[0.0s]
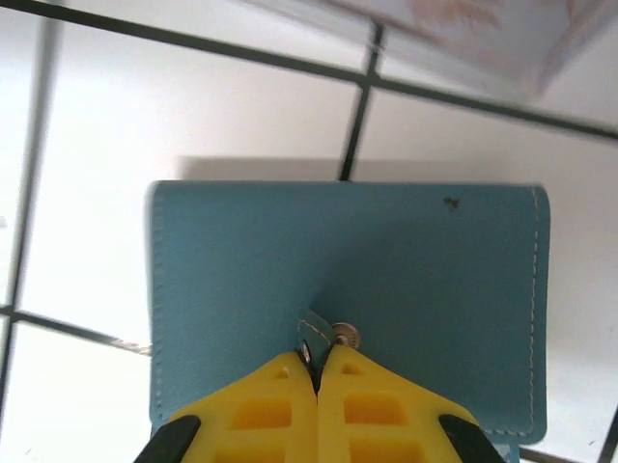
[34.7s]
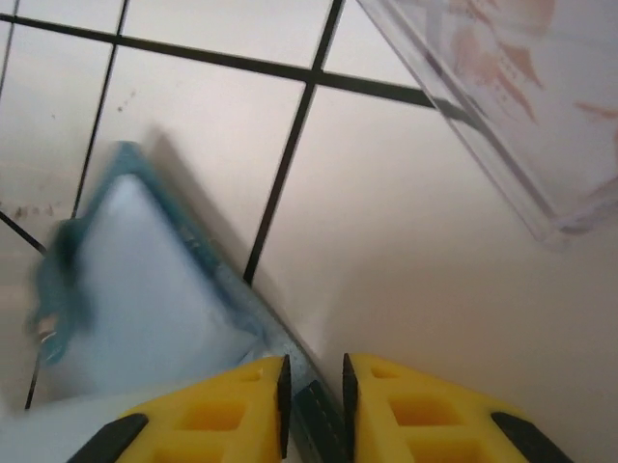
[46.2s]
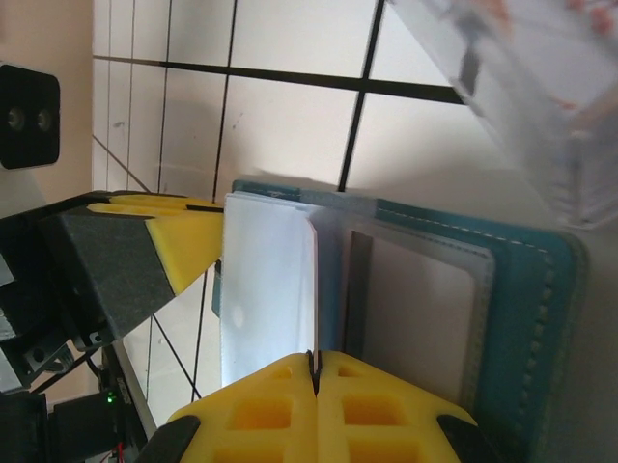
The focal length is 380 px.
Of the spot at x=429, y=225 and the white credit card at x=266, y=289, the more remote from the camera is the white credit card at x=266, y=289.
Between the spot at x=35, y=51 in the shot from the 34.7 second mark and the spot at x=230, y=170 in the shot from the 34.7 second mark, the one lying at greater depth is the spot at x=35, y=51 in the shot from the 34.7 second mark.
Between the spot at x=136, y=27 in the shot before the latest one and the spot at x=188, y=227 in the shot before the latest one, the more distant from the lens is the spot at x=136, y=27 in the shot before the latest one.
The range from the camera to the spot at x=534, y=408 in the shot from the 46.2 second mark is 8.0 centimetres.
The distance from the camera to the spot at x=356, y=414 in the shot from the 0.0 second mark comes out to 7.1 centimetres.
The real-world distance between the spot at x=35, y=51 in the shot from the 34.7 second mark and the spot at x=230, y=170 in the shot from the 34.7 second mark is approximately 15.0 centimetres.
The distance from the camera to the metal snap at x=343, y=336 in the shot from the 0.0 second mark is 9.6 centimetres.
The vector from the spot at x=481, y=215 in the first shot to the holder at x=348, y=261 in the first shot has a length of 3.5 centimetres.
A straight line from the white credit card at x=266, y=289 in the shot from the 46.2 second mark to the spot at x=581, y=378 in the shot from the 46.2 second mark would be 10.0 centimetres long.
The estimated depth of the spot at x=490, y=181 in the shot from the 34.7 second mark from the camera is 8.2 centimetres.
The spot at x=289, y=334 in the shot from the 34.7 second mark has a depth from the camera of 10.7 centimetres.
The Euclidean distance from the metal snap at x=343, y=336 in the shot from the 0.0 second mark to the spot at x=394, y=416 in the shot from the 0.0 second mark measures 2.8 centimetres.
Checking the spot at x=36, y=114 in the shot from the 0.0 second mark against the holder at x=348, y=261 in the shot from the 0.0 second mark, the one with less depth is the holder at x=348, y=261 in the shot from the 0.0 second mark.
